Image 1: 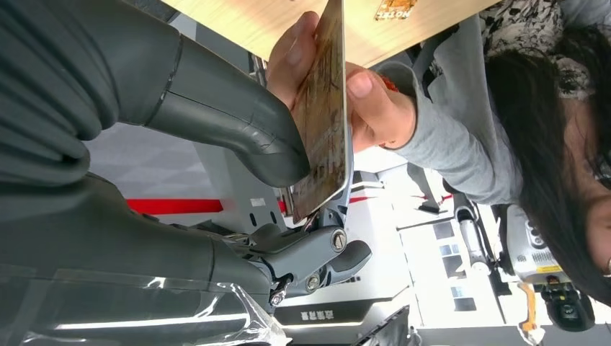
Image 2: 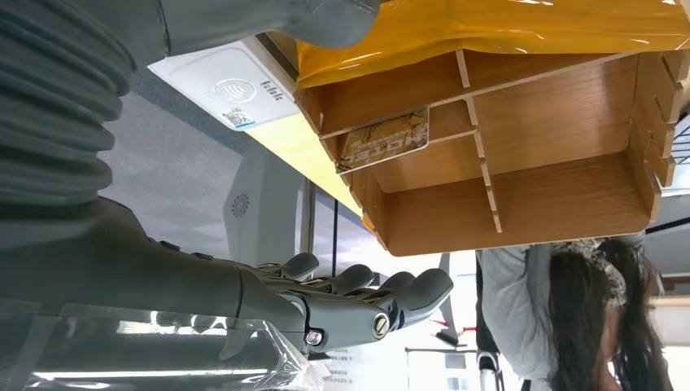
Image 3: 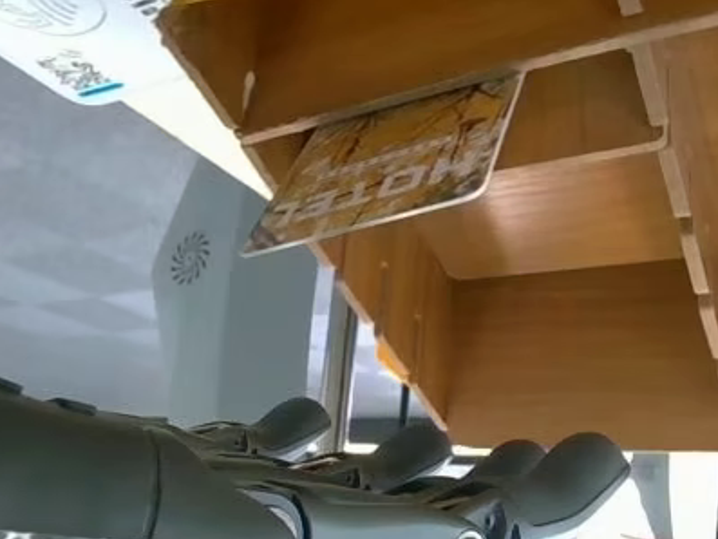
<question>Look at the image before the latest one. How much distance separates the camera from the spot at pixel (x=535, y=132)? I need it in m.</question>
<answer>0.26 metres</answer>
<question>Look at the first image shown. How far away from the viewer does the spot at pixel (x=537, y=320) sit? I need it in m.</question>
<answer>1.45 metres</answer>
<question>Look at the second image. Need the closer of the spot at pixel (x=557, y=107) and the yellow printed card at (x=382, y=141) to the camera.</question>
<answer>The yellow printed card at (x=382, y=141)</answer>
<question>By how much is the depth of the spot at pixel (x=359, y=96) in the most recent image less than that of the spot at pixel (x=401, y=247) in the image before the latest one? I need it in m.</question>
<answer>0.14 metres</answer>
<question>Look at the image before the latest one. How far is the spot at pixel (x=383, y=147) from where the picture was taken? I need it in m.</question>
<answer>0.20 metres</answer>
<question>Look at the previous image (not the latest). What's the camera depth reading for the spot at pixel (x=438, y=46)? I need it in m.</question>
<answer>0.19 metres</answer>
